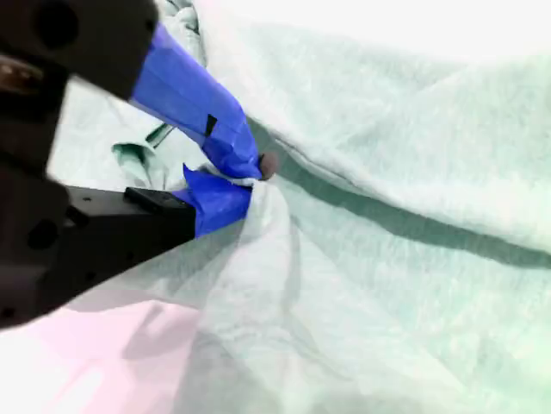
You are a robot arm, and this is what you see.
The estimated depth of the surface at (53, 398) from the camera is 7.2 inches.
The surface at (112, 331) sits 7.3 inches from the camera.
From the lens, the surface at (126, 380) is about 6.7 inches away.
